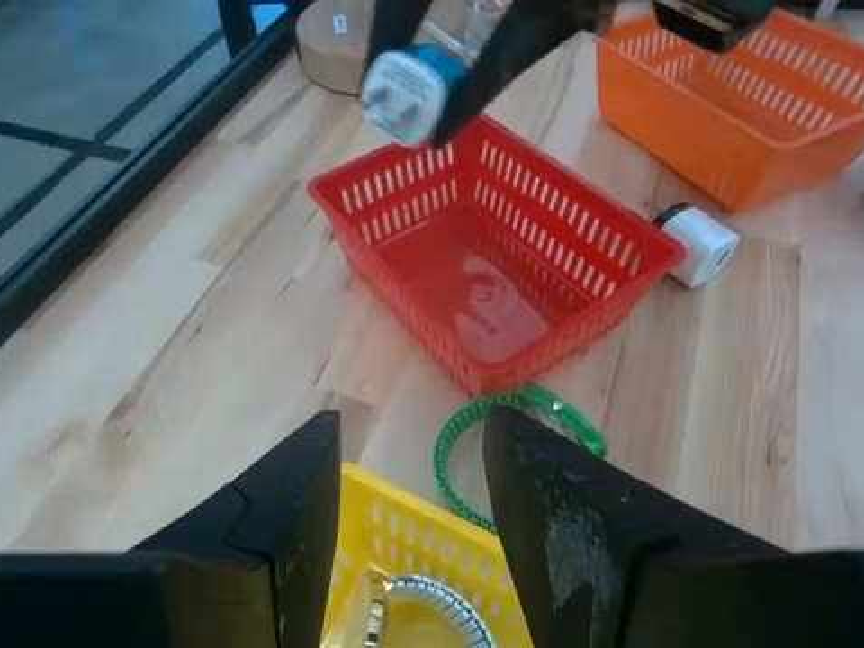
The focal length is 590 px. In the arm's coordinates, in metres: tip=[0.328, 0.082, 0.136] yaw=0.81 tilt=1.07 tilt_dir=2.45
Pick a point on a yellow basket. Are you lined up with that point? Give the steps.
Yellow basket: pixel (400, 537)
Where the gripper would land if lowered straight down: (440, 624)
Error right in the image ≈ -0.011 m
Error up in the image ≈ 0.023 m
Image right, in the arm's axes = (cos(yaw), sin(yaw)) = (cos(0.81), sin(0.81)) = (0.689, 0.724)
Image up, in the arm's axes = (-sin(yaw), cos(yaw)) = (-0.724, 0.689)
Move = error right · image right + error up · image up = -0.011 · (0.689, 0.724) + 0.023 · (-0.724, 0.689) = (-0.024, 0.008) m
New position = tip + move = (0.328, 0.082) + (-0.024, 0.008) = (0.304, 0.090) m
Length of the move = √((-0.024)² + 0.008²) = 0.025 m
Lined up (within 0.02 m)? 0.025 ≥ 0.02, so no
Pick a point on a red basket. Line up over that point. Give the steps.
Red basket: pixel (508, 260)
Where the gripper would land if lowered straight down: (440, 624)
Error right in the image ≈ 0.055 m
Error up in the image ≈ 0.192 m
Image right, in the arm's axes = (cos(yaw), sin(yaw)) = (cos(0.81), sin(0.81)) = (0.689, 0.724)
Image up, in the arm's axes = (-sin(yaw), cos(yaw)) = (-0.724, 0.689)
Move = error right · image right + error up · image up = 0.055 · (0.689, 0.724) + 0.192 · (-0.724, 0.689) = (-0.101, 0.172) m
New position = tip + move = (0.328, 0.082) + (-0.101, 0.172) = (0.227, 0.254) m
Length of the move = √((-0.101)² + 0.172²) = 0.199 m
Lined up to begin with (within 0.02 m)? 0.199 ≥ 0.02, so no
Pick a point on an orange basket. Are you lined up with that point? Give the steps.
Orange basket: pixel (780, 119)
Where the gripper would land if lowered straight down: (440, 624)
Error right in the image ≈ 0.246 m
Error up in the image ≈ 0.292 m
Image right, in the arm's axes = (cos(yaw), sin(yaw)) = (cos(0.81), sin(0.81)) = (0.689, 0.724)
Image up, in the arm's axes = (-sin(yaw), cos(yaw)) = (-0.724, 0.689)
Move = error right · image right + error up · image up = 0.246 · (0.689, 0.724) + 0.292 · (-0.724, 0.689) = (-0.042, 0.379) m
New position = tip + move = (0.328, 0.082) + (-0.042, 0.379) = (0.286, 0.461) m
Length of the move = √((-0.042)² + 0.379²) = 0.381 m
Lined up (within 0.02 m)? 0.381 ≥ 0.02, so no
